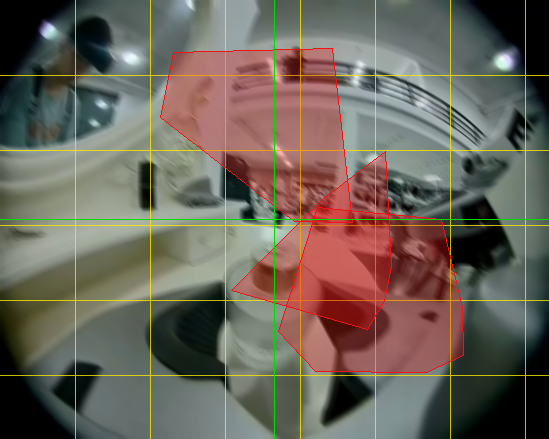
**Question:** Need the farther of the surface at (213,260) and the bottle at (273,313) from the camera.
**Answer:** the surface at (213,260)

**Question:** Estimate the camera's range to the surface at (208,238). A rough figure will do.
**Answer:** 208 millimetres

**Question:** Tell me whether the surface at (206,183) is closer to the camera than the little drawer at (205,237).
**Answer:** no

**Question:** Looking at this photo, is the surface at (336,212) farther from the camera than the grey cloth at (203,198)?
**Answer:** yes

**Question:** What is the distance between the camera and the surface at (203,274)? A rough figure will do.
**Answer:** 174 millimetres

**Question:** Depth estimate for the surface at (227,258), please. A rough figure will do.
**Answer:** 228 millimetres

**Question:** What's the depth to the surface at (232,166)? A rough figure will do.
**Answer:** 921 millimetres

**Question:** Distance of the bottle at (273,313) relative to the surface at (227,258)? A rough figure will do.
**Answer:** 207 millimetres

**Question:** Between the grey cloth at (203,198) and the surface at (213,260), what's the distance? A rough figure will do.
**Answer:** 113 millimetres

